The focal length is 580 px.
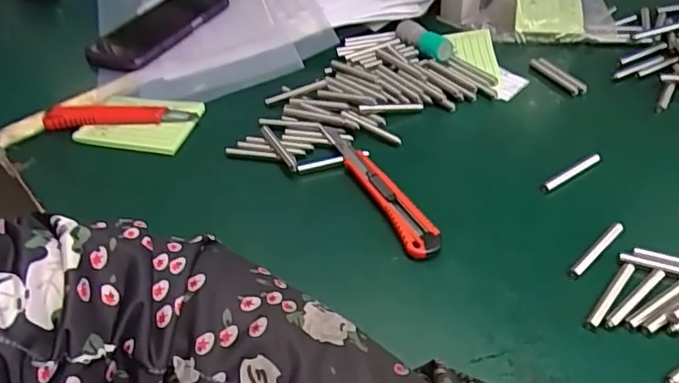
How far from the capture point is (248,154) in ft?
1.581

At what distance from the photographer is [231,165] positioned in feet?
1.599

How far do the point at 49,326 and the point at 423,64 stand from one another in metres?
0.433

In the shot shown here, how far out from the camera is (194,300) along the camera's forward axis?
239 millimetres

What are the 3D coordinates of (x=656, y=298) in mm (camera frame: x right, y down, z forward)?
(194, 66, 355)

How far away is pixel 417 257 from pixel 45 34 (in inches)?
26.82

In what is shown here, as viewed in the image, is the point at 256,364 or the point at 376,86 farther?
the point at 376,86

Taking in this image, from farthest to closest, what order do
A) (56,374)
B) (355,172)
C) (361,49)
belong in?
(361,49), (355,172), (56,374)

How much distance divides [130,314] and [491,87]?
0.403 meters

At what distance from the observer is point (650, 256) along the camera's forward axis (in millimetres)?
378

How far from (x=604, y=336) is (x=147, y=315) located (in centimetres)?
26.1

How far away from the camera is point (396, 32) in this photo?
595mm

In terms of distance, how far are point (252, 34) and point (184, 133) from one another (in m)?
0.161

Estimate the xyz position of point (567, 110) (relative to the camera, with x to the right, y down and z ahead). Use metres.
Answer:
(0.202, -0.072, 0.516)

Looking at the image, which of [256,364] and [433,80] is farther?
[433,80]

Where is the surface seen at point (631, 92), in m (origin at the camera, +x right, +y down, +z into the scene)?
(0.266, -0.090, 0.528)

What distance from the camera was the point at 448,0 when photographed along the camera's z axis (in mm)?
617

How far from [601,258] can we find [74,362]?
12.51 inches

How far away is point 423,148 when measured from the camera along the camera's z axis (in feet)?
1.611

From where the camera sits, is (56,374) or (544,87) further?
(544,87)

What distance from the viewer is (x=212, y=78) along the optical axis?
55.7cm

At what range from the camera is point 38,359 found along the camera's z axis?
8.36 inches

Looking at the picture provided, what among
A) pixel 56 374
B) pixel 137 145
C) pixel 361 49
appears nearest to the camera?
pixel 56 374
